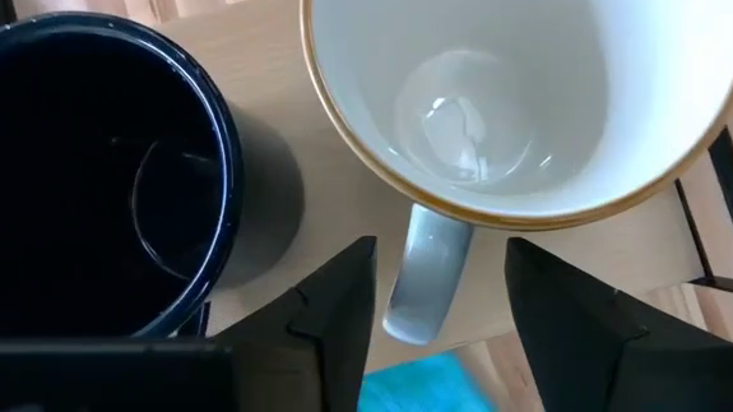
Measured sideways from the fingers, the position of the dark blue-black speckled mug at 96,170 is 14.7 centimeters left.
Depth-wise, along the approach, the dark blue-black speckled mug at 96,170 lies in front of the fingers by 7.1 centimeters.
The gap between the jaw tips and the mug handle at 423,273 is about 1.0 centimeters.
